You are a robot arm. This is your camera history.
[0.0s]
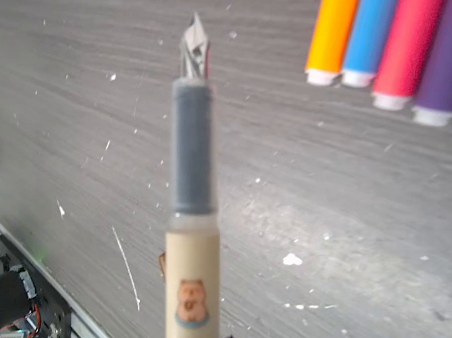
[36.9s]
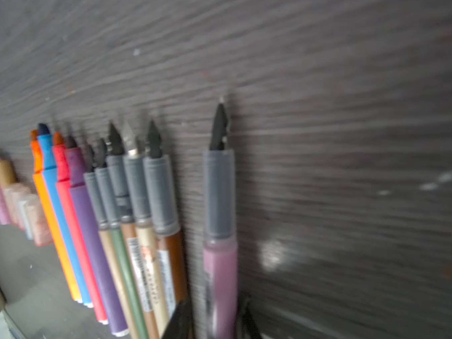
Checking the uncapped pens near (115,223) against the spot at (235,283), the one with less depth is the spot at (235,283).
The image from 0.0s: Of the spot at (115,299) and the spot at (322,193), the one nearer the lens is the spot at (322,193).
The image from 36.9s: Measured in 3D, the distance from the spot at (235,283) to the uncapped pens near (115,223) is 6.8 cm.
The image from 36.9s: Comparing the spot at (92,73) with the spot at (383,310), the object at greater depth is the spot at (92,73).
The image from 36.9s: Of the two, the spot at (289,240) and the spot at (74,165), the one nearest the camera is the spot at (289,240).
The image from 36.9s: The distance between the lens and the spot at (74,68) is 11.3 cm.
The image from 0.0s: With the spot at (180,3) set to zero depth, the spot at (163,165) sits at 3.9 cm.
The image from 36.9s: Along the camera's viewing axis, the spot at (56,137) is 12.5 cm out.
